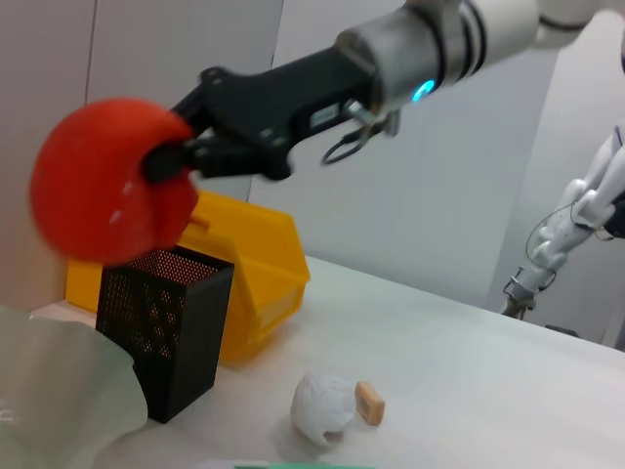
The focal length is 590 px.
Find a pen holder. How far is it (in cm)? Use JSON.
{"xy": [167, 323], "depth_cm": 42.0}
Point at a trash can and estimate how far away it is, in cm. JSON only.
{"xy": [255, 265], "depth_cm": 64.5}
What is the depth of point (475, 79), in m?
0.846
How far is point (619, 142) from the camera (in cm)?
205.9
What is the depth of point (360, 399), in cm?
50.3
